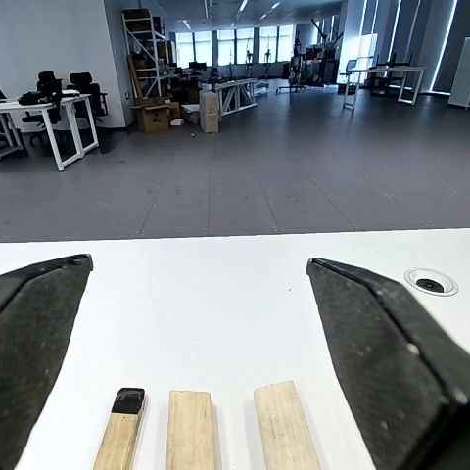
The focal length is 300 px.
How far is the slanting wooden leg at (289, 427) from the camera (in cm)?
23.0
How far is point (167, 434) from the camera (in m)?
0.23
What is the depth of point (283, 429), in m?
0.23
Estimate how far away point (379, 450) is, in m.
0.06
